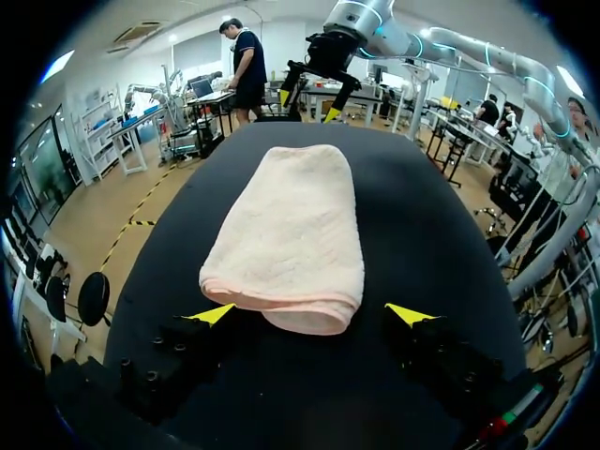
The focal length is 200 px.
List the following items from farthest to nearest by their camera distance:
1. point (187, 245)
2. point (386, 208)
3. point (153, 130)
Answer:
point (153, 130)
point (386, 208)
point (187, 245)

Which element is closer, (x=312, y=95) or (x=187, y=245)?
(x=187, y=245)

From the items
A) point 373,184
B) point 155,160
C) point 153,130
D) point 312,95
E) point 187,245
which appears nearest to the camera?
point 187,245

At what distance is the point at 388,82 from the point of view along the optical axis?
9.254ft

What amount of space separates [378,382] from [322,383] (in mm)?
61

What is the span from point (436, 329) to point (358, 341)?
0.487 ft

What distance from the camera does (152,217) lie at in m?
1.32

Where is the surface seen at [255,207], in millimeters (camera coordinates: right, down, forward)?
(-77, -36, 284)

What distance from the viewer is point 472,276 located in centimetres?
24.8

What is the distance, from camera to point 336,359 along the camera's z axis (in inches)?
7.05

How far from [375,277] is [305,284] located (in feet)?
0.35

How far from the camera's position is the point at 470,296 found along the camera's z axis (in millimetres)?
223

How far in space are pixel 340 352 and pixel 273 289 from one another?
10.1cm

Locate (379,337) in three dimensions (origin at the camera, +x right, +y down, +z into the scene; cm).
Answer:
(8.2, 12.1, 19.4)

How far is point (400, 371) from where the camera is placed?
164 millimetres

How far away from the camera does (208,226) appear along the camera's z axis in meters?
0.30

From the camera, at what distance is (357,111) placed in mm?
3265

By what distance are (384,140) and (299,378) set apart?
702 millimetres

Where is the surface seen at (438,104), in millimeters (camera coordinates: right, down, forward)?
(2723, -2670, 2836)

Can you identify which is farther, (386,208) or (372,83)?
(372,83)

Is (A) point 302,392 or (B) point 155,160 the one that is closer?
(A) point 302,392

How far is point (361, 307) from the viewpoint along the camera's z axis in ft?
0.73

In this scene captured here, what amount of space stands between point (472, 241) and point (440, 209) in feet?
0.34
